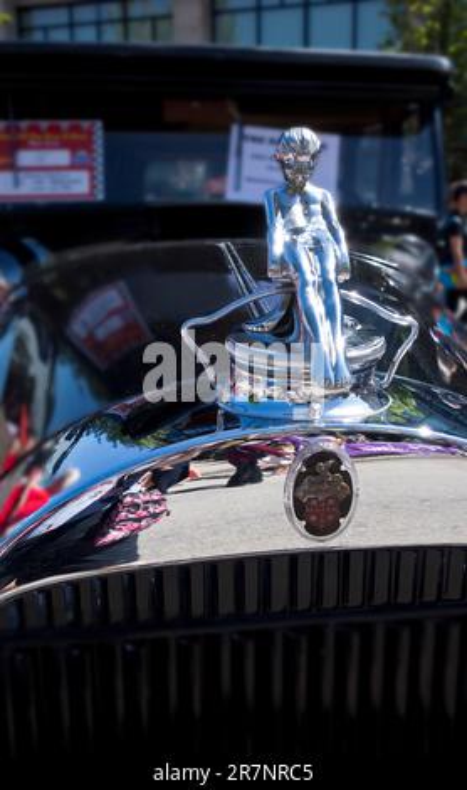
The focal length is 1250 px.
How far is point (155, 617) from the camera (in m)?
1.41
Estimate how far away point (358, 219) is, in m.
3.32
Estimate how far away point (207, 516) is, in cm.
134.2
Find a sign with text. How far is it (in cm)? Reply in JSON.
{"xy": [264, 165], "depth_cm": 314.0}
